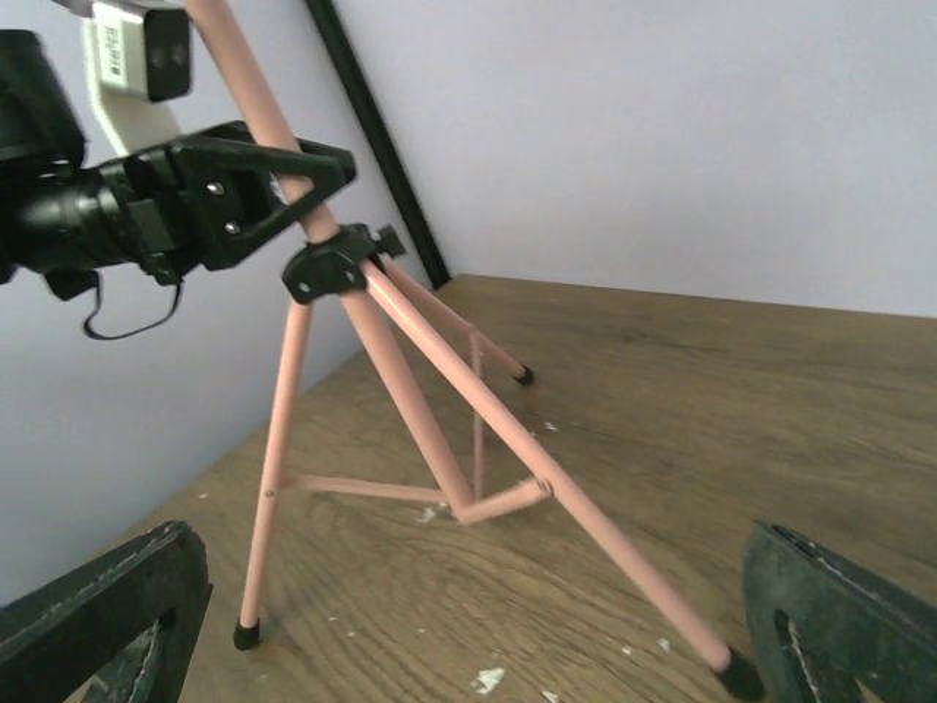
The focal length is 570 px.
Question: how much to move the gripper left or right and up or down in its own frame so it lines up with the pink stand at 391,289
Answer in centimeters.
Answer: You'd move 4.6 centimeters left and 3.2 centimeters down.

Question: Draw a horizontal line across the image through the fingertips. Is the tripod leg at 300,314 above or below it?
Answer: In the image, the tripod leg at 300,314 is above the fingertips.

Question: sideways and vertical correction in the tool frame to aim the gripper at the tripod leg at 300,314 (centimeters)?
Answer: Move the gripper 9.9 centimeters left and 4.8 centimeters down.

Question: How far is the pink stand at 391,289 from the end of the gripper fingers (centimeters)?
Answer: 23.9 centimeters away.

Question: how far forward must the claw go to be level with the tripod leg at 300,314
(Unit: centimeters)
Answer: Roughly 23.3 centimeters.

